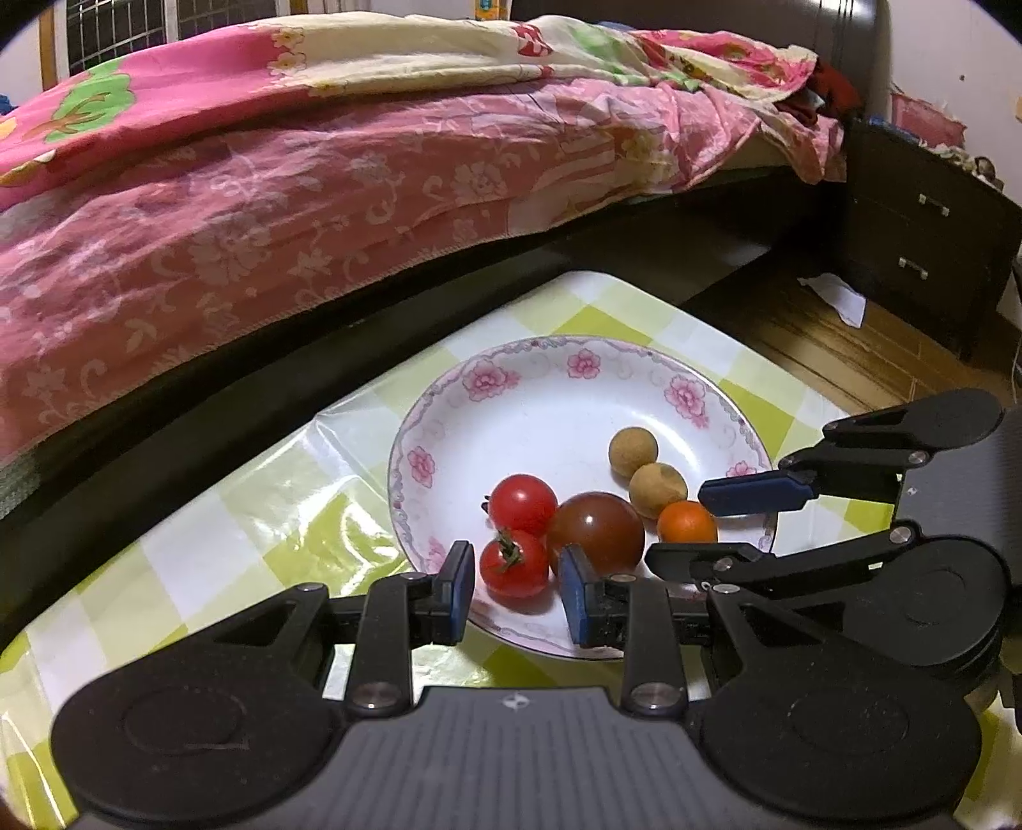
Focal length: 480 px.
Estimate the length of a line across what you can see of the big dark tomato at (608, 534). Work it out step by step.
Real span: about 3.9 cm
Endpoints: (553, 515), (644, 547)
Span in the image = sqrt((644 - 553)^2 + (547 - 515)^2) = 96 px
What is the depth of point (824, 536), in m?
0.217
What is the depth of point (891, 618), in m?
0.081
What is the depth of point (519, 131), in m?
0.276
